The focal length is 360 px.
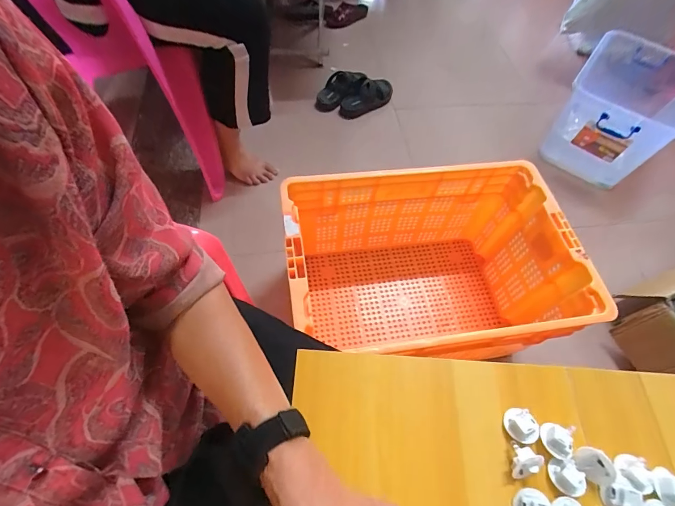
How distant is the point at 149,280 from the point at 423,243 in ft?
2.937

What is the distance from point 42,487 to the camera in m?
0.265

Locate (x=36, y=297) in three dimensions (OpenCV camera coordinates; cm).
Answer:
(-18.5, 2.8, 22.0)

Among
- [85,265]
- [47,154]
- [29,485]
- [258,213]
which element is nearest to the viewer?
[47,154]

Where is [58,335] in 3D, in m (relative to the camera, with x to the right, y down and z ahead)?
(-0.189, 0.056, 0.244)

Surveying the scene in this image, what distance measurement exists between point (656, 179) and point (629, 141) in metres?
0.282

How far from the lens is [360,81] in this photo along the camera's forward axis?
1374 millimetres

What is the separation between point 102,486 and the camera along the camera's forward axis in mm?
322

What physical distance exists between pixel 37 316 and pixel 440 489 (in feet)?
1.165

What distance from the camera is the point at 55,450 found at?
0.271 metres

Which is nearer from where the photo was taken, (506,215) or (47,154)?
(47,154)

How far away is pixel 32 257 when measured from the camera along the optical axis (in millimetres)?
211

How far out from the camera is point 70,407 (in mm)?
270

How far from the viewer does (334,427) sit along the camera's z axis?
357mm

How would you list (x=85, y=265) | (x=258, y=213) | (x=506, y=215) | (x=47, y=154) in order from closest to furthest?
(x=47, y=154) < (x=85, y=265) < (x=506, y=215) < (x=258, y=213)

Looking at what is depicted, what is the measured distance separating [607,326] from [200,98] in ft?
4.078

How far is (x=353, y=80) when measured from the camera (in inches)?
55.54

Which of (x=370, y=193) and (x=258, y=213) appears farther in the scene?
(x=258, y=213)

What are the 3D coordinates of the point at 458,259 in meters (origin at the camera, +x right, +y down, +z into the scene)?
(0.356, 0.018, 1.052)

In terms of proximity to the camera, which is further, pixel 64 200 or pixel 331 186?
pixel 331 186

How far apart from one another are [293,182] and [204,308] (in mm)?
494

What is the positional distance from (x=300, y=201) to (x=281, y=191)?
91 millimetres

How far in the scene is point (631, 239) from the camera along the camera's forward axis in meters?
1.079
